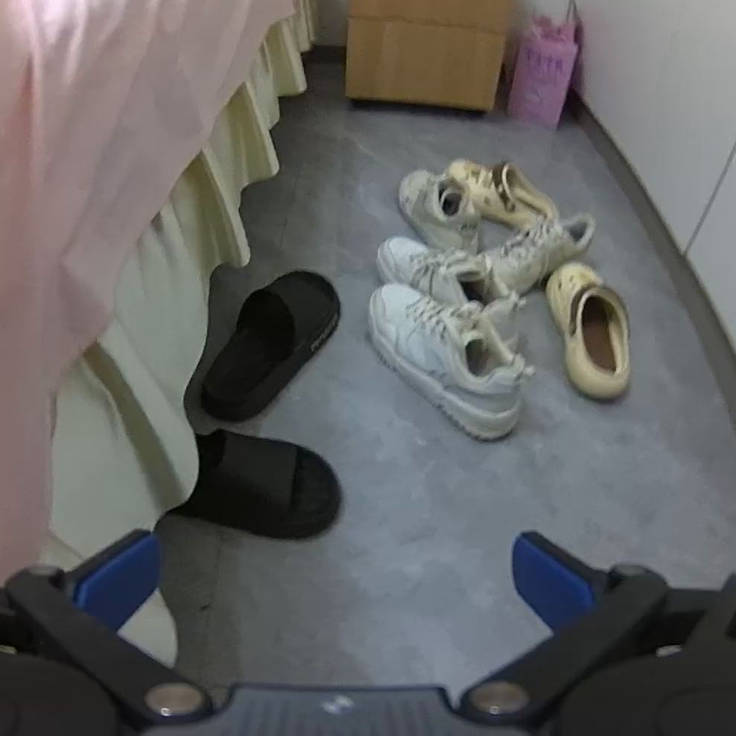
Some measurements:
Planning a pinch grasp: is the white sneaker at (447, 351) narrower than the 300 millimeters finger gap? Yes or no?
yes
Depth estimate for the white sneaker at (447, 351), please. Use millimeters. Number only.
703
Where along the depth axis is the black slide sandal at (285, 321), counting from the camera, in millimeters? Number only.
771
